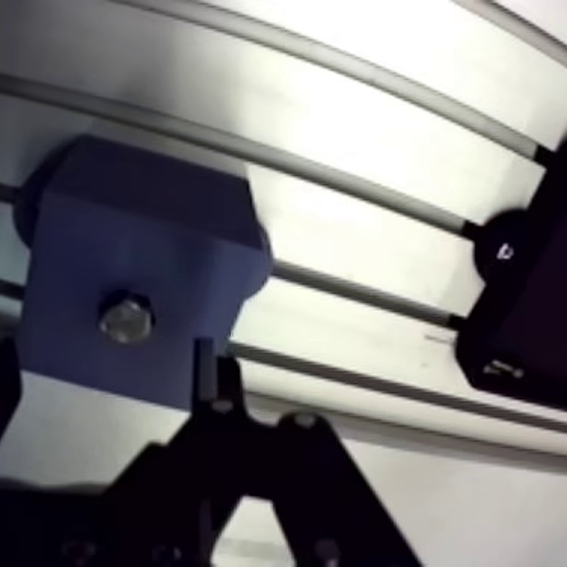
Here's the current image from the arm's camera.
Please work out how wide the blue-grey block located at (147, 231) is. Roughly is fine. I'd put it at 7 cm.
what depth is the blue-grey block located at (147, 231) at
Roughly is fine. That's 18 cm.
